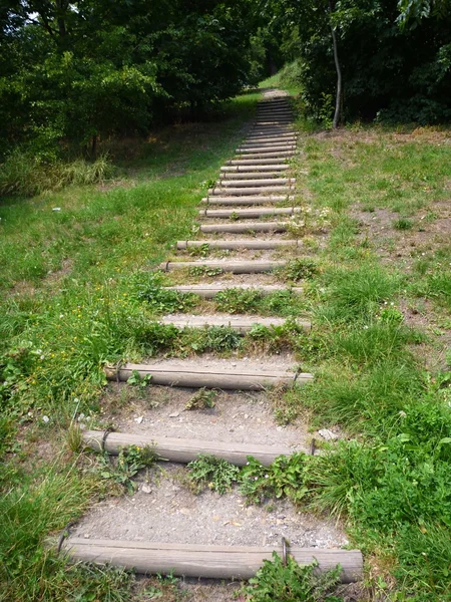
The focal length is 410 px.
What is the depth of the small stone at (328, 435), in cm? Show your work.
Opposite edges: (319, 429), (335, 440)
Actual size ~ 12.7 cm
Size in the image = sqrt((335 - 319)**2 + (440 - 429)**2) = 19 px
Depth = focal length * actual size / size in the image = 410 * 12.7 / 19 = 274.1 cm
